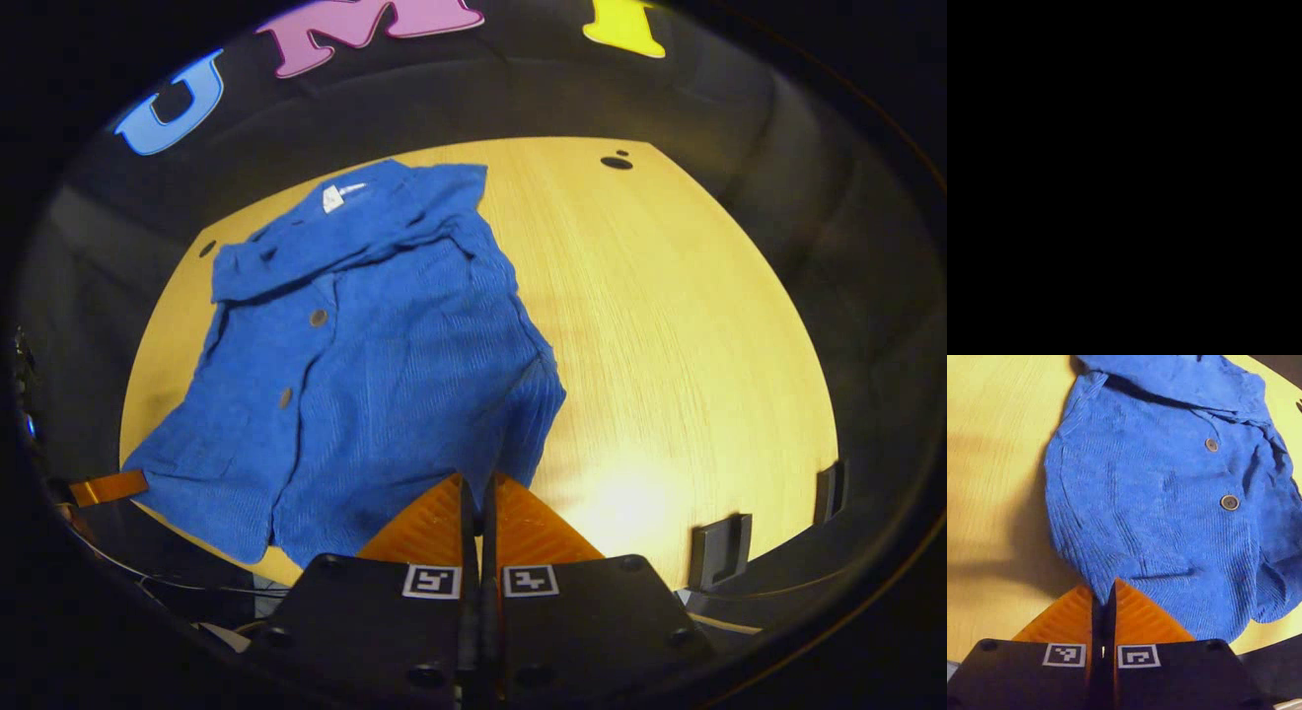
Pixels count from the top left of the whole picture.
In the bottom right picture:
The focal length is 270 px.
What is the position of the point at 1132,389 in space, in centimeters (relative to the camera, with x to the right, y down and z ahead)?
(1.5, -22.1, 31.9)

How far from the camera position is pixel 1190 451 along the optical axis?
1.094 feet

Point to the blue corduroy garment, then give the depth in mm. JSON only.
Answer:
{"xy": [1167, 489], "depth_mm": 300}

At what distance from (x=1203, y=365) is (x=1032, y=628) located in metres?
0.553

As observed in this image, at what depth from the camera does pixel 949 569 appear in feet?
0.645

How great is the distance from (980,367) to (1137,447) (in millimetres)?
240

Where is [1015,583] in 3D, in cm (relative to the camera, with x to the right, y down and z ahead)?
(-9.4, 5.4, 22.0)

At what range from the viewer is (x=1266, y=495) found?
37.5cm

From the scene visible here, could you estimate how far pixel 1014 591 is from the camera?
0.218 m

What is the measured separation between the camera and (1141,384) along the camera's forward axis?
29.8 cm

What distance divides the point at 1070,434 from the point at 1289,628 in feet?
1.537

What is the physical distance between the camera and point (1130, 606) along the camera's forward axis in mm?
122

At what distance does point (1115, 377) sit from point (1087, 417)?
0.290ft

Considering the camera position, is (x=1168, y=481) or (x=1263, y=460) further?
(x=1263, y=460)

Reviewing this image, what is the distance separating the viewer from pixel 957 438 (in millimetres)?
218

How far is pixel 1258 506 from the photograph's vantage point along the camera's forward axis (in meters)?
0.358

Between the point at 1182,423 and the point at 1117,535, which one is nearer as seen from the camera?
the point at 1117,535

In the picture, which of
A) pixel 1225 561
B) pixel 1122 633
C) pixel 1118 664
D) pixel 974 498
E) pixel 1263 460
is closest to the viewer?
pixel 1118 664
